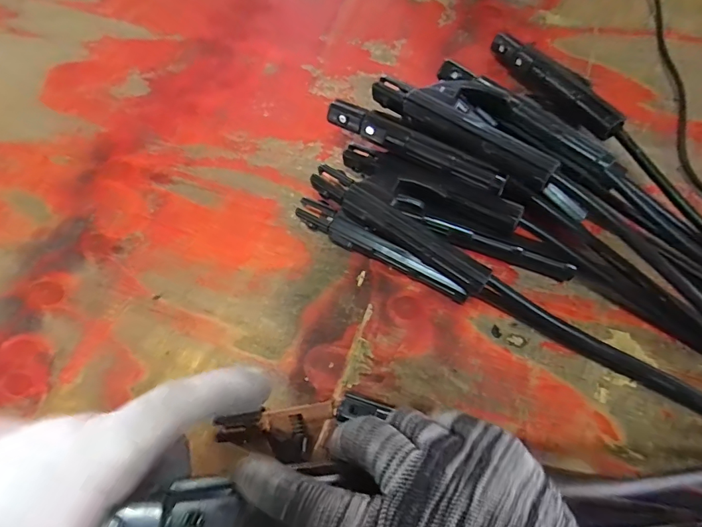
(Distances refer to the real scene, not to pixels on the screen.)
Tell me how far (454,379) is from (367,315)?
103mm

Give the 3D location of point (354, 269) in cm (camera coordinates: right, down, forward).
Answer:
(0.4, 0.7, 45.3)

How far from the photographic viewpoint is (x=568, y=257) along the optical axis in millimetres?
420

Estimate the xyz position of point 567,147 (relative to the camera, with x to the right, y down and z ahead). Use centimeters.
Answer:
(20.8, -11.1, 41.4)

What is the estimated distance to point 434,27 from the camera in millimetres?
600

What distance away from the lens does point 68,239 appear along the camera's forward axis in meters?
0.48

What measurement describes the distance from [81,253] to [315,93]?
13.23 inches

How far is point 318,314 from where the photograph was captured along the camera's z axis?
434mm

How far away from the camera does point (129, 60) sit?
0.61 m

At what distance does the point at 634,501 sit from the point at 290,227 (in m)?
0.40

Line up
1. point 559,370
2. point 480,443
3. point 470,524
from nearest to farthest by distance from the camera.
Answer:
point 470,524
point 480,443
point 559,370

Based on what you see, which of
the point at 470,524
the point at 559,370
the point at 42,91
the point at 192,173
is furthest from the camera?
the point at 42,91

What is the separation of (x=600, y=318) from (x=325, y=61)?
0.46 m

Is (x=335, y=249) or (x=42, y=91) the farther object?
(x=42, y=91)

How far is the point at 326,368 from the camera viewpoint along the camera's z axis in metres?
0.41

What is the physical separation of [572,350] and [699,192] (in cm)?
24.8

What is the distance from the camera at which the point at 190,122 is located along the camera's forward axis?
1.814ft

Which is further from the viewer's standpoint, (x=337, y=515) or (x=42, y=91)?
(x=42, y=91)

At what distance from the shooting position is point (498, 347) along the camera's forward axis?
0.42m

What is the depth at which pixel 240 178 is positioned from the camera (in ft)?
1.67

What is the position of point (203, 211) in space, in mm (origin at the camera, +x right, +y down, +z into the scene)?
(-168, -59, 489)

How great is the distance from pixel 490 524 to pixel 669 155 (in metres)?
0.51

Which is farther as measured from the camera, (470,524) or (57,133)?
(57,133)
